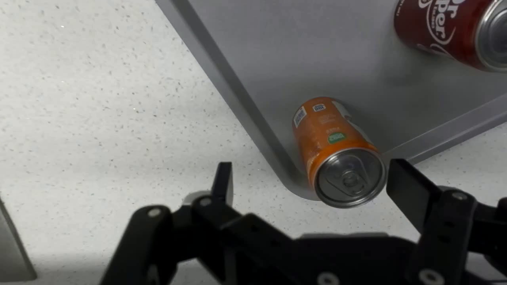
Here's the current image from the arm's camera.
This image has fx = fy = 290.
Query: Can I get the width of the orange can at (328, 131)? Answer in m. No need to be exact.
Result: The physical width of the orange can at (328, 131) comes out to 0.05 m.
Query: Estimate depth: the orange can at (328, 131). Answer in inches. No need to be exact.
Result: The depth of the orange can at (328, 131) is 9 in.
